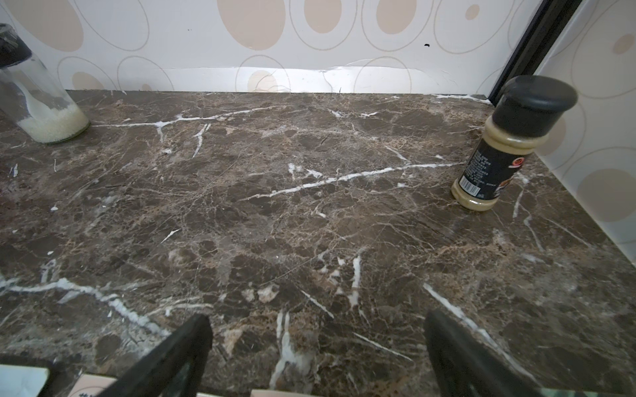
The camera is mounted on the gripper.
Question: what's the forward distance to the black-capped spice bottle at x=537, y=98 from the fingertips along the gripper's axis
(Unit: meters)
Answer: 0.096 m

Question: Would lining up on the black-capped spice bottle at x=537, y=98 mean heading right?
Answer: Yes

